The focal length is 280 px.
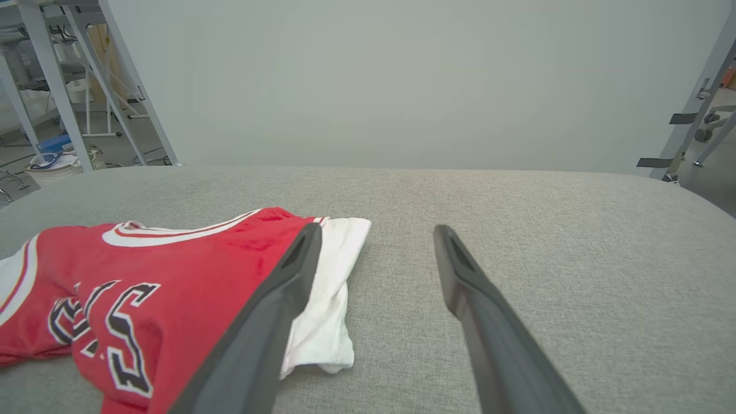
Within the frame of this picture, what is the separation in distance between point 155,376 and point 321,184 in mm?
280

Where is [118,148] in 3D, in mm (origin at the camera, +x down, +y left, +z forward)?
(-378, 1614, 1772)

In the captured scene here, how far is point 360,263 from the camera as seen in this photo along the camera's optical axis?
0.25 meters

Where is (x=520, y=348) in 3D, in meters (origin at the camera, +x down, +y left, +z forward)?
(0.031, -0.034, 0.061)

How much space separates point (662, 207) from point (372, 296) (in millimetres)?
356

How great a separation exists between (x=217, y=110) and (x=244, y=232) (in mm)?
562

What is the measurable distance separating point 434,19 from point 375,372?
0.55m

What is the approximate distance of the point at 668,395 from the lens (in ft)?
0.50

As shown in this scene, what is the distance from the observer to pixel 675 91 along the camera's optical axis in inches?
18.82

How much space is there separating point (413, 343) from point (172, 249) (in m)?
0.19

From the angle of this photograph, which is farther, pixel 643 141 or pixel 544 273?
pixel 643 141

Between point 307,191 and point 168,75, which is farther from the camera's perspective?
point 168,75

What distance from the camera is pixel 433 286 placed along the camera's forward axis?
225mm

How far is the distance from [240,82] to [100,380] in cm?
62.0

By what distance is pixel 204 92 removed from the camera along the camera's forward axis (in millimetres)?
659

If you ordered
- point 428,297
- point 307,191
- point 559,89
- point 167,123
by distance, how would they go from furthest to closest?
point 167,123 → point 559,89 → point 307,191 → point 428,297

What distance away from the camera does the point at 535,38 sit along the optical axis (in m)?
0.48

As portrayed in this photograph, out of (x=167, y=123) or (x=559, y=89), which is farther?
(x=167, y=123)

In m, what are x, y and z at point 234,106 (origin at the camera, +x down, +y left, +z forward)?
(-0.236, 0.315, 0.663)

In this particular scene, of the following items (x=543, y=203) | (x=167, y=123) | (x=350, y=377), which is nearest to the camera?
(x=350, y=377)

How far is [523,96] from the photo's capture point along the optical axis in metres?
0.54

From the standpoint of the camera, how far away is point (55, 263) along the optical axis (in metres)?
0.21

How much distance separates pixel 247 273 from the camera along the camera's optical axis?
0.657ft
